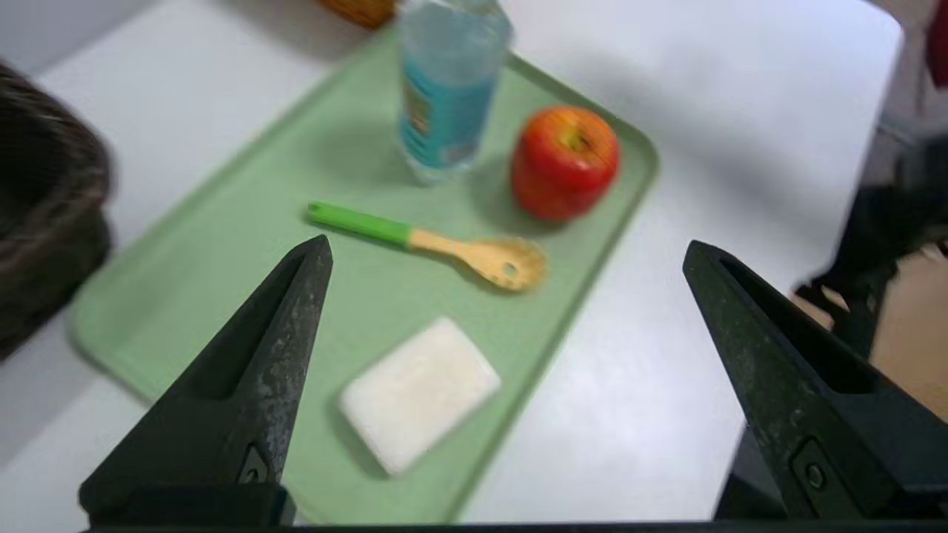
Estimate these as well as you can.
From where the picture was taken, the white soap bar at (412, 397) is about 11.0 in away.
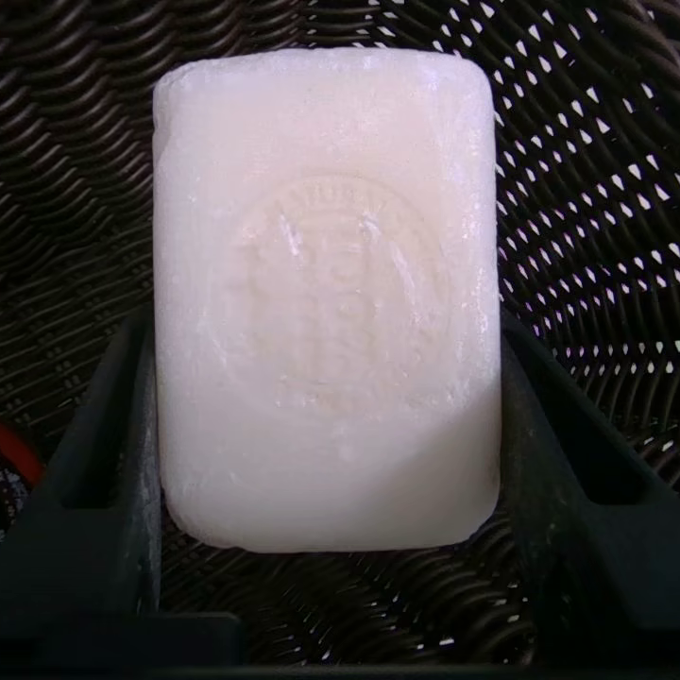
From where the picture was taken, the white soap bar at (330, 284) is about 4.1 in away.
